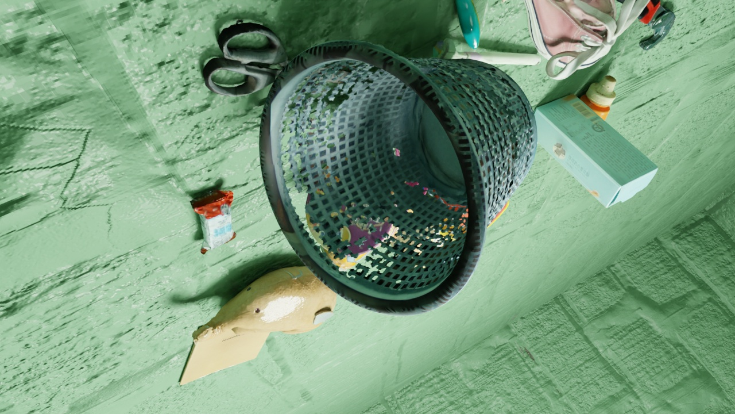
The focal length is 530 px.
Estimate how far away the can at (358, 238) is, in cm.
72.7
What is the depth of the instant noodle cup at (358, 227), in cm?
63.3
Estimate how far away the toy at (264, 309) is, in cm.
74.6
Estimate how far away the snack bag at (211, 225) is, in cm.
56.3
